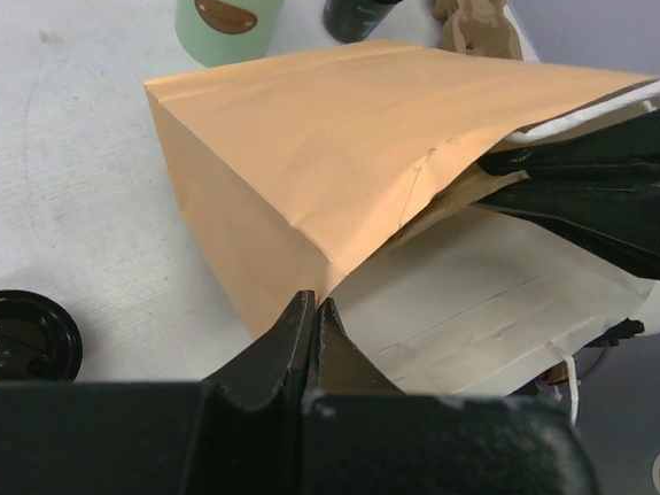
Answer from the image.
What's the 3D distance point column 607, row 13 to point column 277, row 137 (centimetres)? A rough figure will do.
That's roughly 67 centimetres.

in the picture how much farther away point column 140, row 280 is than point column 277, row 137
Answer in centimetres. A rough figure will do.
Point column 140, row 280 is 23 centimetres farther back.

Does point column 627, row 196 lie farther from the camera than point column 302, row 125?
No

